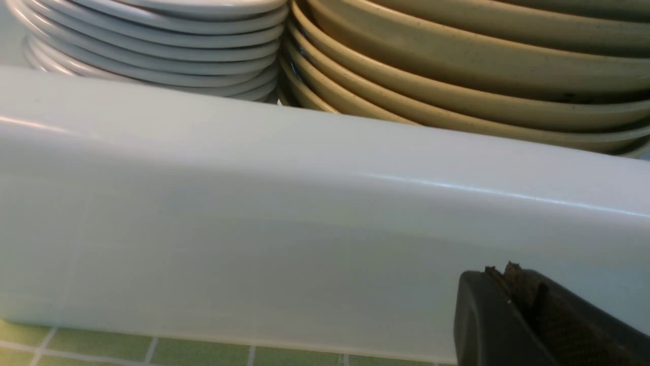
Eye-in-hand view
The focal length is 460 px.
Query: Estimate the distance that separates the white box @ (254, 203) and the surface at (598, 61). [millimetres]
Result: approx 147 millimeters
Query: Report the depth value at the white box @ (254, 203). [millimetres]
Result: 146 millimeters.
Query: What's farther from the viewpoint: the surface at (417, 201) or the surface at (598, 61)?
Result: My answer is the surface at (598, 61).
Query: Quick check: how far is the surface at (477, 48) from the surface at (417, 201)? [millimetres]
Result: Just about 81 millimeters.
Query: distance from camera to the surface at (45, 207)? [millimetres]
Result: About 151 millimeters.
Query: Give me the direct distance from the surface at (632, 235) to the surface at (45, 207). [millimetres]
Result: Close to 188 millimeters.
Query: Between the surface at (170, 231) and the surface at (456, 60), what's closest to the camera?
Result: The surface at (170, 231) is in front.
